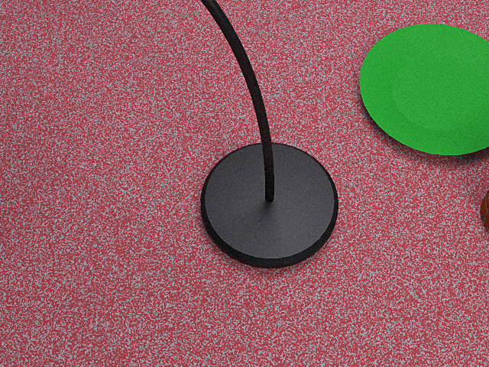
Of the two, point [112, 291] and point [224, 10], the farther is point [224, 10].
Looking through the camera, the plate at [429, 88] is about 86 cm away.
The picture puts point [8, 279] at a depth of 76 cm.
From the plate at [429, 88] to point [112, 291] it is 41 cm.
